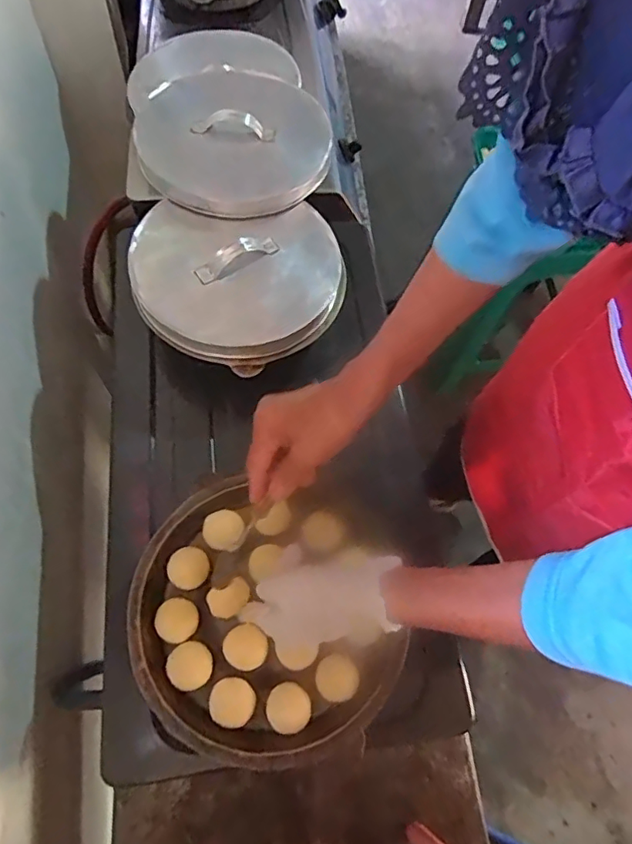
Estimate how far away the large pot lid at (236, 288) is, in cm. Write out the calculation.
Endpoints: (130, 286), (346, 286)
Physical size ≈ 26.8 cm
Size in pixels = 346 - 130 = 216 px
Focal length ≈ 530 px
Depth = focal length × physical size / size in pixels = 530 × 26.8 / 216 = 65.8 cm
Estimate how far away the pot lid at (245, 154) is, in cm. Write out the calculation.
Endpoints: (133, 144), (333, 144)
Physical size ≈ 27.0 cm
Size in pixels = 333 - 133 = 200 px
Depth = focal length × physical size / size in pixels = 530 × 27.0 / 200 = 71.5 cm
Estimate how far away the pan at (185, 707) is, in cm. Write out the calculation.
Endpoints: (149, 541), (357, 738)
Physical size ≈ 28.4 cm
Size in pixels = √((357 - 149)² + (738 - 541)²) = 286 px
Depth = focal length × physical size / size in pixels = 530 × 28.4 / 286 = 52.6 cm
